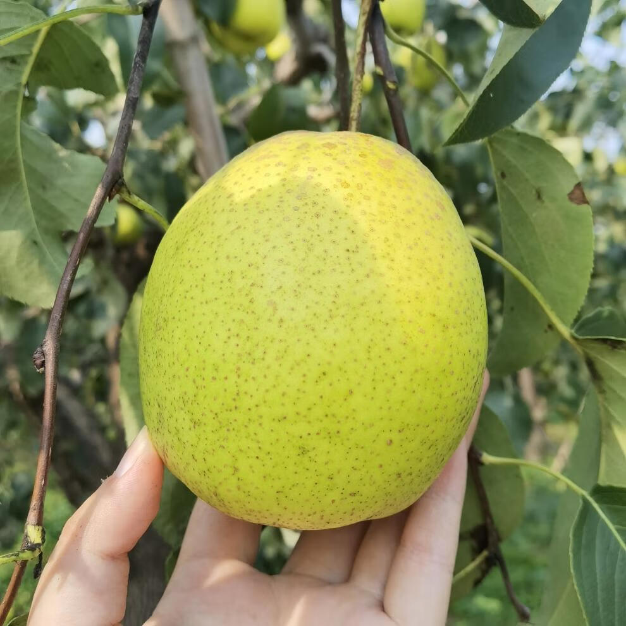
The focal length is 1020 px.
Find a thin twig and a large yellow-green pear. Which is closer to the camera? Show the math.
Thin twig: pixel (494, 532), depth ≈ 34.0 cm
Large yellow-green pear: pixel (313, 334), depth ≈ 24.9 cm
Compare the depths: 24.9 < 34.0
Closer: large yellow-green pear
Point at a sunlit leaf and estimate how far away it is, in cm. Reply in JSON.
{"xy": [539, 244], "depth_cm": 32.8}
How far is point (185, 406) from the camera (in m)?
0.261
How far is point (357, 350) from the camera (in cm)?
25.0
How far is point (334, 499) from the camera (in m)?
0.262
